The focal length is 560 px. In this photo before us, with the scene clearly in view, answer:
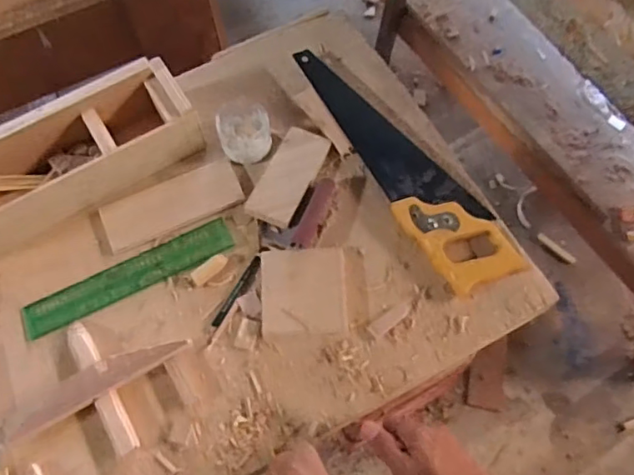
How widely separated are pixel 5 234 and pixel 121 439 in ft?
0.891

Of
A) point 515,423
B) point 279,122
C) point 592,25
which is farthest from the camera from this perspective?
point 515,423

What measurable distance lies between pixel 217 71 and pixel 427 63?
1.050m

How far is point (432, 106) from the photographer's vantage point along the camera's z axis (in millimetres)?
1764

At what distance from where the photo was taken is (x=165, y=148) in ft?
2.282

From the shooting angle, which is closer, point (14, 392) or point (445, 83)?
point (14, 392)

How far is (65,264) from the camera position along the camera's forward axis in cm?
67.2

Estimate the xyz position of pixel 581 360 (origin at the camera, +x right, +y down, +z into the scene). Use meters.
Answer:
(0.671, 0.313, 1.436)

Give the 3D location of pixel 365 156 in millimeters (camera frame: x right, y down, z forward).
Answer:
(62, -103, 716)

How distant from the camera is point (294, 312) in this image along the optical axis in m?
0.635

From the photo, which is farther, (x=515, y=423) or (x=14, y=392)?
(x=515, y=423)

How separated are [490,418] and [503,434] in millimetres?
44

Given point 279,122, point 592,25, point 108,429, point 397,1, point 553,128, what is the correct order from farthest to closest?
1. point 553,128
2. point 397,1
3. point 592,25
4. point 279,122
5. point 108,429

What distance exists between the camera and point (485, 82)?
179.9cm

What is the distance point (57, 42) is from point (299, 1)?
113.7cm

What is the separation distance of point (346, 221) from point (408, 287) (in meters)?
0.112

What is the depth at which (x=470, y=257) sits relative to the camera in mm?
679

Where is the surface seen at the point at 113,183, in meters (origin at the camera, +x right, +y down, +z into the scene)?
(-0.245, -0.065, 0.683)

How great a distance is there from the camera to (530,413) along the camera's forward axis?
1.344 m

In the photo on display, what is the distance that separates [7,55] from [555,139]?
1451mm

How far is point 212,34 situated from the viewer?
3.637 feet

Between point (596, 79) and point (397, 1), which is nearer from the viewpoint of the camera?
point (596, 79)

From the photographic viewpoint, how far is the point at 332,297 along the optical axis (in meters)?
0.649
